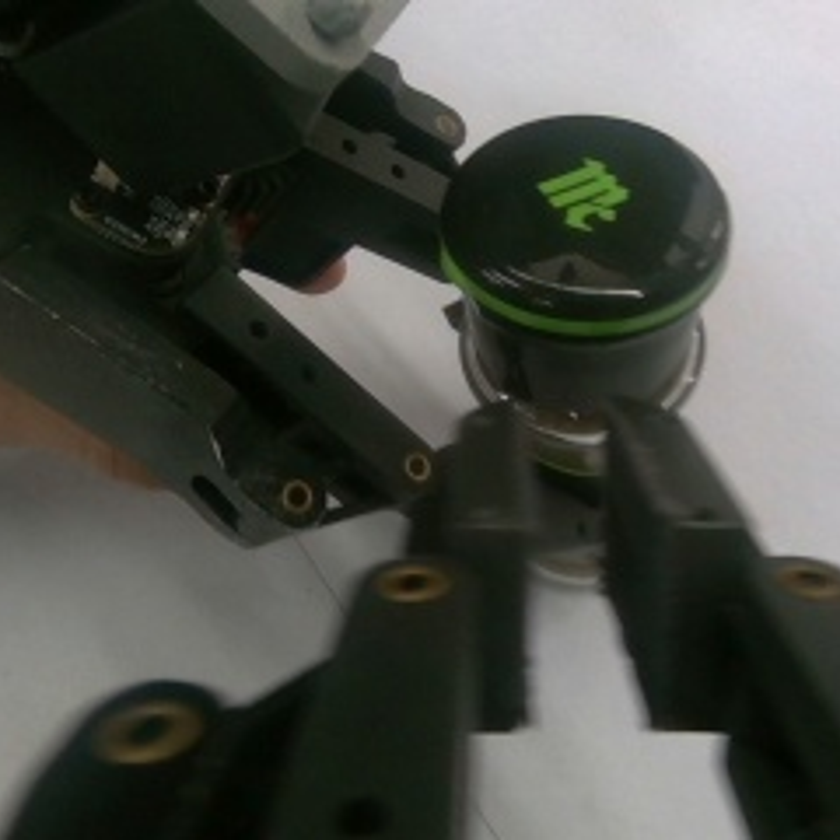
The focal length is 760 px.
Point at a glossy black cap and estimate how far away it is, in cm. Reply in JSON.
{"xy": [586, 208], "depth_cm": 10.7}
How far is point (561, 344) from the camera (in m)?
0.10
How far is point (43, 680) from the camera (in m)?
0.18
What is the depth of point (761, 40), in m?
0.29
